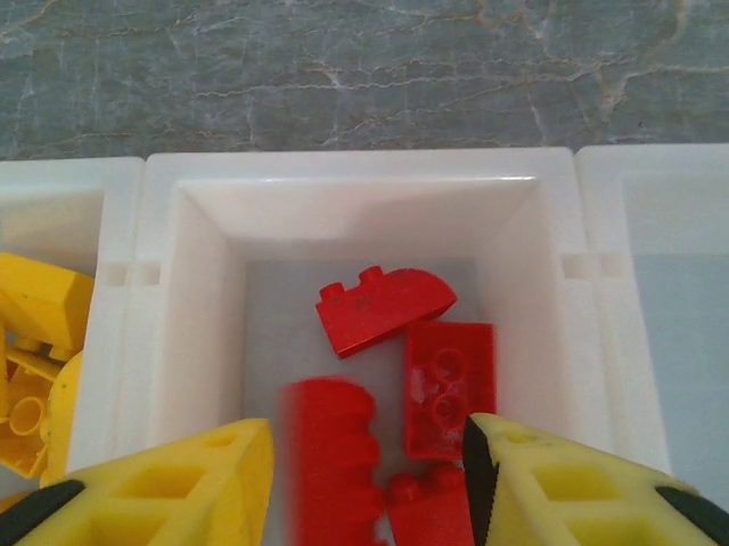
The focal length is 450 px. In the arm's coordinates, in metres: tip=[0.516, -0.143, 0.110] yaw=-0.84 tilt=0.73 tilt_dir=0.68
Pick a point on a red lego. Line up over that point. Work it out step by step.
Red lego: pixel (362, 315)
Where the gripper would land: (359, 427)
Gap right in the picture ≈ 0.001 m
Gap up in the picture ≈ 0.038 m
Picture right, in the arm's axes = (cos(yaw), sin(yaw)) = (cos(-0.84), sin(-0.84)) = (0.667, -0.745)
Picture up, in the arm's axes = (-sin(yaw), cos(yaw)) = (0.745, 0.667)
Move = gap right × picture right + gap up × picture up = 0.001 × (0.667, -0.745) + 0.038 × (0.745, 0.667) = (0.029, 0.025) m
Target = tip + move = (0.516, -0.143) + (0.029, 0.025) = (0.545, -0.118) m
Distance to move = √(0.029² + 0.025²) = 0.038 m
Lined up before moving (within 0.02 m)? 0.038 ≥ 0.02, so no
